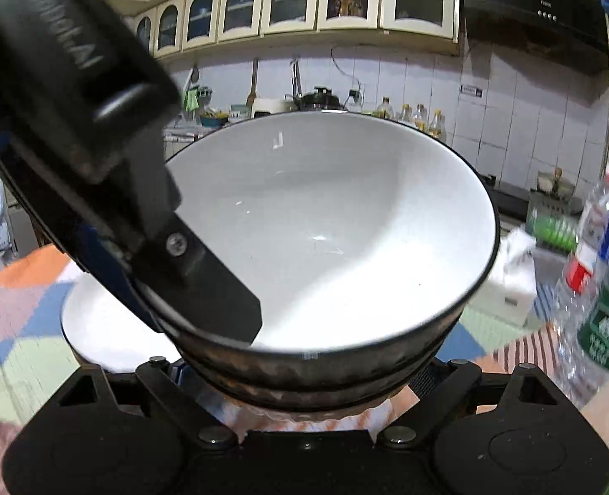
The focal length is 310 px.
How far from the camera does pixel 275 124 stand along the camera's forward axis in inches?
5.18

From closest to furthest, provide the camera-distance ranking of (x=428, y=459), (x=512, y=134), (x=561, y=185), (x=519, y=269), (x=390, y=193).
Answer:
(x=428, y=459), (x=390, y=193), (x=519, y=269), (x=561, y=185), (x=512, y=134)

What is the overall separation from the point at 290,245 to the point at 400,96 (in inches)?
66.87

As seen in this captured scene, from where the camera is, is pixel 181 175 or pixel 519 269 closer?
pixel 181 175

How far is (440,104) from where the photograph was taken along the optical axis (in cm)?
144.1

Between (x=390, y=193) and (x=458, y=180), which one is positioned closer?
(x=458, y=180)

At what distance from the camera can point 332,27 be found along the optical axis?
126.2 centimetres

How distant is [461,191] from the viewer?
3.94 inches

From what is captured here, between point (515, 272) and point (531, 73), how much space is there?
1563 millimetres

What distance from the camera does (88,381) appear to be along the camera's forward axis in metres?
0.068

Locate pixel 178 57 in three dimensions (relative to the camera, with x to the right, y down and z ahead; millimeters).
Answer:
(-948, -1472, 1922)

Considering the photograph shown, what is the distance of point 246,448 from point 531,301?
361 millimetres

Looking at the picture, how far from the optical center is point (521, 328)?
0.960 ft

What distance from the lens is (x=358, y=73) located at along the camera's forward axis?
1.571m

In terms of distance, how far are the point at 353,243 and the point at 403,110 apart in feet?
5.416

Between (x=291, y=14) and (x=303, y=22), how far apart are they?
0.095 m

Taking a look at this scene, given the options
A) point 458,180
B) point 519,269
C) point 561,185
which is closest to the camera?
point 458,180

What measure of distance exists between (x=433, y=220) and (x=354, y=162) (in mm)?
44

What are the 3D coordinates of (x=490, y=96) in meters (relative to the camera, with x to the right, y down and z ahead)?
(0.968, -0.816, 1.288)

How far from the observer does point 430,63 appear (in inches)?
53.88

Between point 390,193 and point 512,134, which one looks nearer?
point 390,193

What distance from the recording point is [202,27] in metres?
1.596

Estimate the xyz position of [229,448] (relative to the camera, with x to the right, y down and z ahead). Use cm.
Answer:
(-1.5, 3.9, 5.0)
